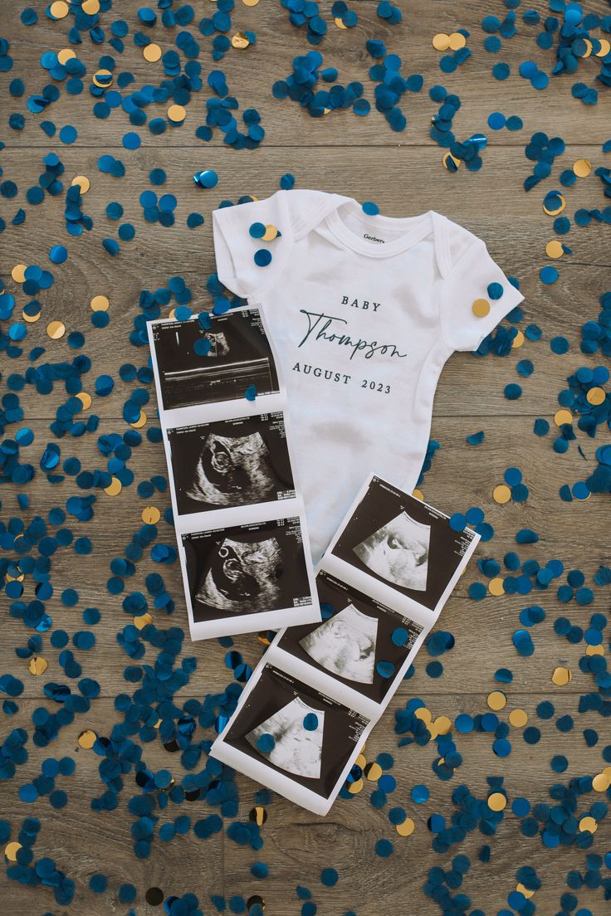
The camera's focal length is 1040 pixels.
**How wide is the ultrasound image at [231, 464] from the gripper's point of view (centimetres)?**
10.2 cm

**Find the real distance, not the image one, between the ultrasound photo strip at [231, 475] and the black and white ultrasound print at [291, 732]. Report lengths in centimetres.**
22.8 cm

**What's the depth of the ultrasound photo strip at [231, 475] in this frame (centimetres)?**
91.4 cm

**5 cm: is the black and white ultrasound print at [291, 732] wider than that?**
Yes

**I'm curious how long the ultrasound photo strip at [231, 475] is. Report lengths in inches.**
10.9 in

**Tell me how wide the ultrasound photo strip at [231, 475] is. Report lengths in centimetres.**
11.0 cm

